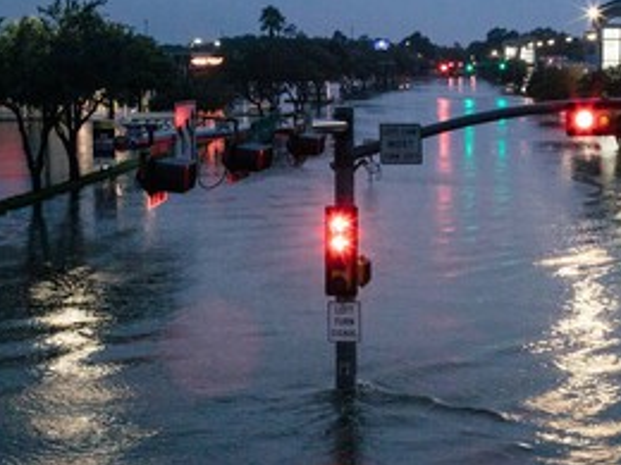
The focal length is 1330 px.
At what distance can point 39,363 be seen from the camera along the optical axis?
24.8 m

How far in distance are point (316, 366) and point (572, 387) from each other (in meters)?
4.69

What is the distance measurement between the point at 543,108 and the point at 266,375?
7.17 meters

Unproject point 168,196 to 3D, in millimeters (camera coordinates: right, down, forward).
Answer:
(-5601, -1419, 53301)

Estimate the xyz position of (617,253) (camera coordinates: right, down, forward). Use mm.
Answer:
(8774, 618, 37584)

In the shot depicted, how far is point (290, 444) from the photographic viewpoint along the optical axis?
1953 cm

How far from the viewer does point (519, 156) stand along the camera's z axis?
257 feet

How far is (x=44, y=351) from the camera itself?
84.6 ft

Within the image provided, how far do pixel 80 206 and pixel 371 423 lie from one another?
3305 centimetres

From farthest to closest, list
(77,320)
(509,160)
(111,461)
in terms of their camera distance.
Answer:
(509,160), (77,320), (111,461)

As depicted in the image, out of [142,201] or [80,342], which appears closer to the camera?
[80,342]

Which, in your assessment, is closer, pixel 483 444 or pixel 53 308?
pixel 483 444

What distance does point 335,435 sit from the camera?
1996 centimetres

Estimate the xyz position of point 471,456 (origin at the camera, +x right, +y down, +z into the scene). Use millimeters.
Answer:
(2290, 3191, 18819)

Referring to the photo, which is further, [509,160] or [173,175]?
[509,160]

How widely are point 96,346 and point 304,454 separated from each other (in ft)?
27.0

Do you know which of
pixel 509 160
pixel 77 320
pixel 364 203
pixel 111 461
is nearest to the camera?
pixel 111 461

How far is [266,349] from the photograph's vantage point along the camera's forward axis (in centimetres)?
2567

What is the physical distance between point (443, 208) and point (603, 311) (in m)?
20.7

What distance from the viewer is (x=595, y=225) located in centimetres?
4429

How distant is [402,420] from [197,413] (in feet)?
10.7

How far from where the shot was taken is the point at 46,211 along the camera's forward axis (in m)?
50.2

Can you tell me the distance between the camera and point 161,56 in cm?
6331
